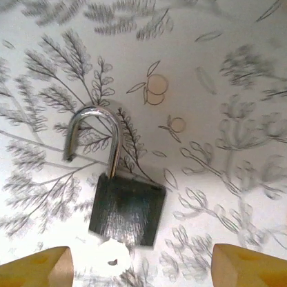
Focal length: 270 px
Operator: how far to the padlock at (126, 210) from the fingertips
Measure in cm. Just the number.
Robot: 3.2
